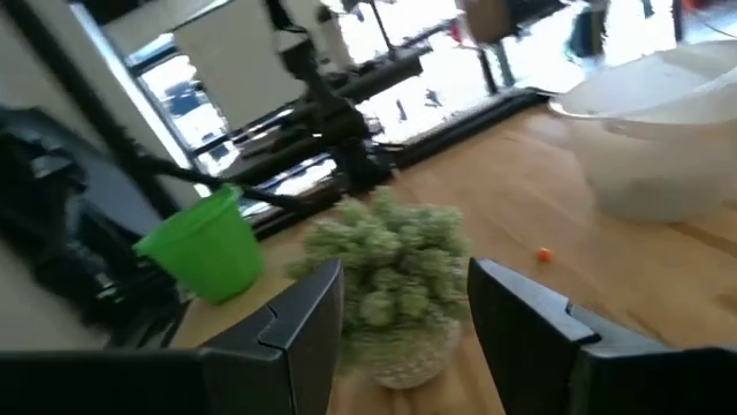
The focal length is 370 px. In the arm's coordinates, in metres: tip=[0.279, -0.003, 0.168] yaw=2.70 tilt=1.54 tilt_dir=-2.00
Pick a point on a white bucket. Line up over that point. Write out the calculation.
White bucket: pixel (648, 113)
Where the gripper would land: below the image
Gap right in the image ≈ 0.181 m
Gap up in the image ≈ 0.188 m
Image right, in the arm's axes = (cos(yaw), sin(yaw)) = (cos(2.70), sin(2.70)) = (-0.904, 0.427)
Image up, in the arm's axes = (-sin(yaw), cos(yaw)) = (-0.427, -0.904)
Move = gap right × image right + gap up × image up = 0.181 × (-0.904, 0.427) + 0.188 × (-0.427, -0.904) = (-0.244, -0.093) m
Target = tip + move = (0.279, -0.003) + (-0.244, -0.093) = (0.035, -0.096) m
Distance to move = √((-0.244)² + (-0.093)²) = 0.261 m
Lined up already (within 0.02 m)? 0.261 ≥ 0.02, so no
